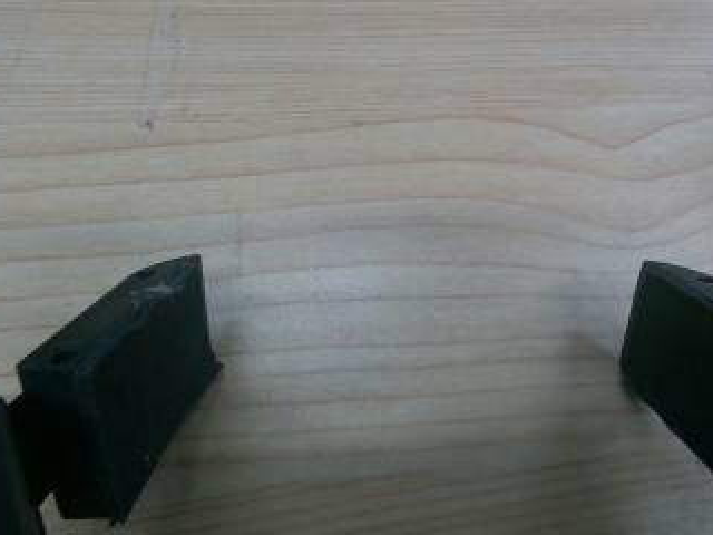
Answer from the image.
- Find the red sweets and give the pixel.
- No red sweets in view, so I can't say.
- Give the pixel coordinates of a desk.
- (x=368, y=134)
